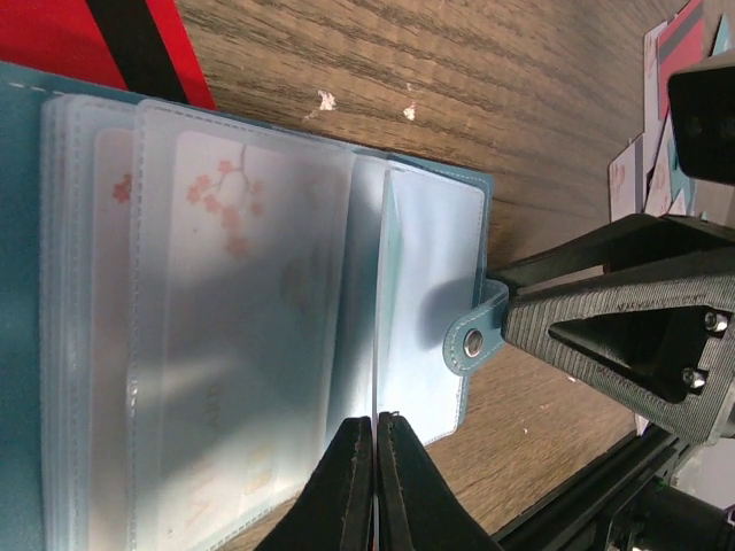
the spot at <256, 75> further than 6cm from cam yes
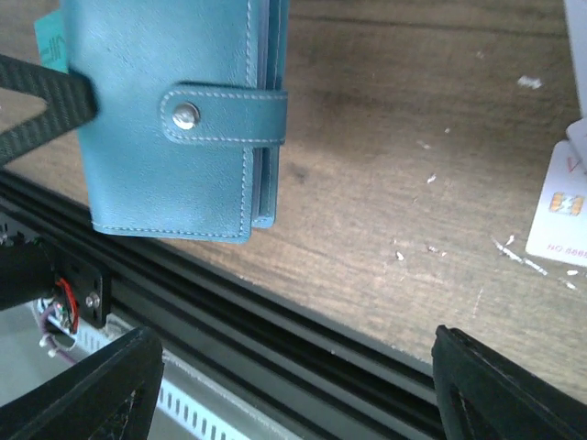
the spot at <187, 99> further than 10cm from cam yes
